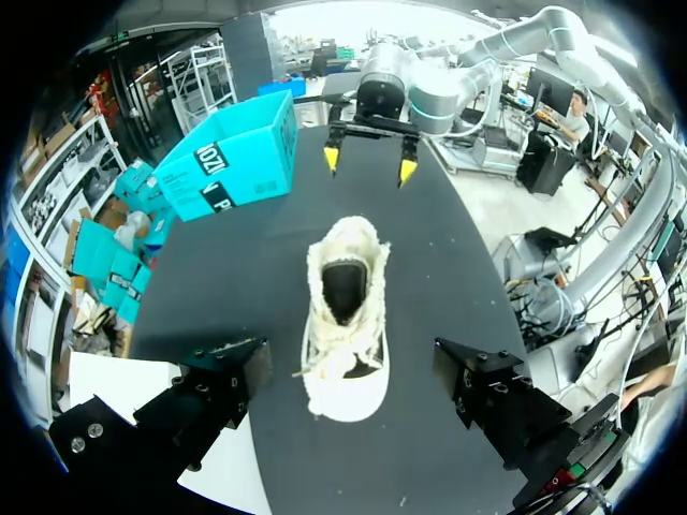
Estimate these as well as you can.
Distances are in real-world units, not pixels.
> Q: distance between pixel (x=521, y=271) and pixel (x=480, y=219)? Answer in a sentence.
Between pixel (x=521, y=271) and pixel (x=480, y=219), the distance is 69.9 centimeters.
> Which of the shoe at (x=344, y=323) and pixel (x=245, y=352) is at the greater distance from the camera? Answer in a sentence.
Measured from the camera, the farther of the shoe at (x=344, y=323) and pixel (x=245, y=352) is the shoe at (x=344, y=323).
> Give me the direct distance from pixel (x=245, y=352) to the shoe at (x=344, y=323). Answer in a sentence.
The shoe at (x=344, y=323) lies at a distance from pixel (x=245, y=352) of about 13.3 centimeters.
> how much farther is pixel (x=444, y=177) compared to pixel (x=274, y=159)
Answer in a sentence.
The depth of pixel (x=444, y=177) minus the depth of pixel (x=274, y=159) comes out to 9.6 centimeters.
